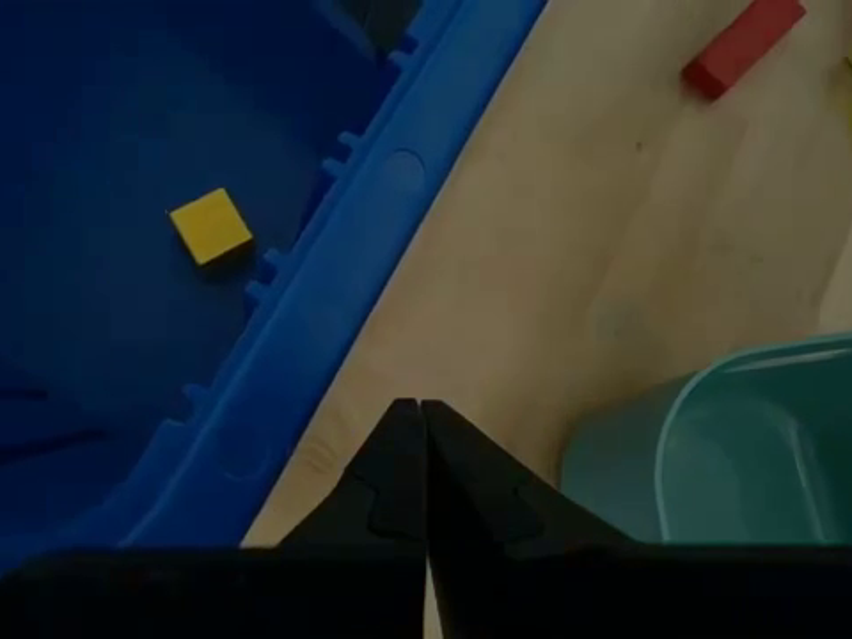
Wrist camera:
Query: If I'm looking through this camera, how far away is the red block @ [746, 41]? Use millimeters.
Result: The camera is 365 mm from the red block @ [746, 41].
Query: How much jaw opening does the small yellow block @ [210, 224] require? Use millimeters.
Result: Around 31 mm across.
